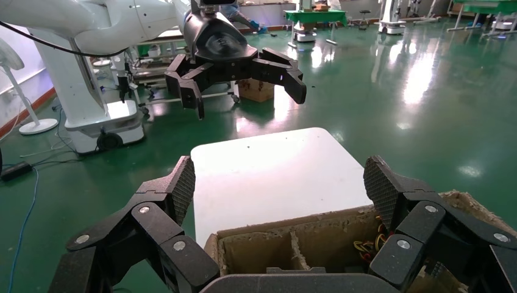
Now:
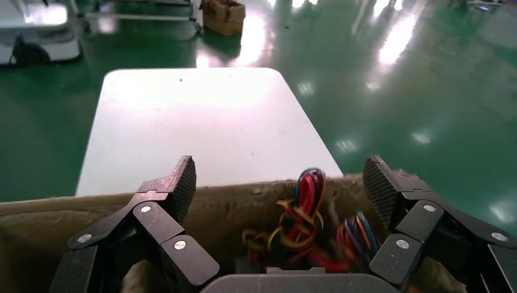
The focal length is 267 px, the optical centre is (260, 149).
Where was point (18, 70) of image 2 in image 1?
[100, 155]
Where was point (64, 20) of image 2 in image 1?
[135, 111]
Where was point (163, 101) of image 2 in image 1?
[239, 166]
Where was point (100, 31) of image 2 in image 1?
[155, 114]
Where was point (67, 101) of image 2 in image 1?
[138, 175]
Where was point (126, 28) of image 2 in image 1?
[174, 109]
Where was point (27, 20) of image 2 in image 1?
[107, 115]
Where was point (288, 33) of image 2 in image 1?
[314, 91]
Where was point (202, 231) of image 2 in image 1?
[326, 246]
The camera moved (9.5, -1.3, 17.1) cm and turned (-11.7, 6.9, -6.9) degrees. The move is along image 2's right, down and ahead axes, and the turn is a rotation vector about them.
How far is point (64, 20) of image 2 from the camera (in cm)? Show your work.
Match in image 1: (135, 111)
Lens distortion: small
Without the rotation = (135, 111) rotated by (11.7, -6.9, 6.9) degrees = (94, 29)
Parallax in x = 94 - 64 = 30 px
Pixels from centre = 94 - 260 = -166 px
Depth = (focal length * move right - pixels from centre * move ahead) / parallax = (267 * 9.5 - (-166) * 17.1) / 30 = (2536.5 - (-2838.6)) / 30 = 5375.1 / 30 = 179.2 cm
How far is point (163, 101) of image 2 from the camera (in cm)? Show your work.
Match in image 1: (239, 166)
Lens distortion: small
Without the rotation = (239, 166) rotated by (11.7, -6.9, 6.9) degrees = (207, 106)
Parallax in x = 207 - 163 = 44 px
Pixels from centre = 207 - 260 = -53 px
Depth = (focal length * move right - pixels from centre * move ahead) / parallax = (267 * 9.5 - (-53) * 17.1) / 44 = (2536.5 - (-906.3)) / 44 = 3442.8 / 44 = 78.2 cm
